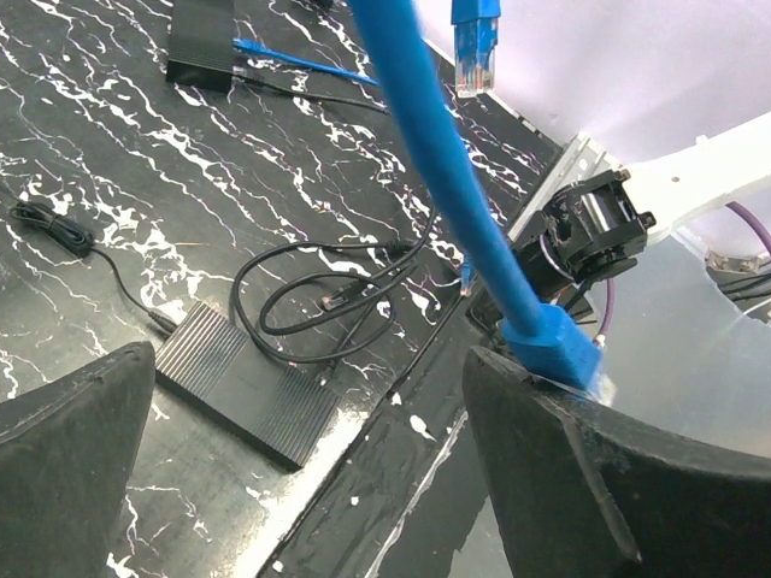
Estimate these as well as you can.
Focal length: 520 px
<question>Someone who gets it right says the blue connector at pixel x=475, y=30 is on which side of the gripper in the camera view, right or left?
Options: left | right</question>
<answer>right</answer>
<question>If the gripper moves left in the camera's view, relative to the blue connector is it heading away from it or toward it?
Options: toward it | away from it</question>
<answer>away from it</answer>
